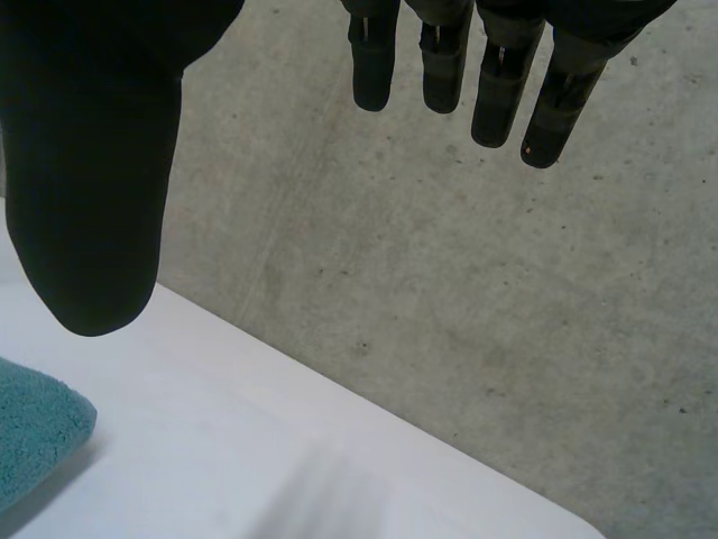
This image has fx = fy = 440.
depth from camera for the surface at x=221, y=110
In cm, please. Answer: Estimated at 71.3 cm.
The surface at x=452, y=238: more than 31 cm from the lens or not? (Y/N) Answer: Y
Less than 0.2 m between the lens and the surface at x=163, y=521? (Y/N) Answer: N
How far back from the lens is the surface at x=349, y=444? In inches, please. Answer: 23.1 in.
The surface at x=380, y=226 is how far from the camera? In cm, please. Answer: I'd estimate 67.1 cm.
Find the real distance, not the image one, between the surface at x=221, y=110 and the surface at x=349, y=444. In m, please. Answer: Around 0.546 m, point to point.
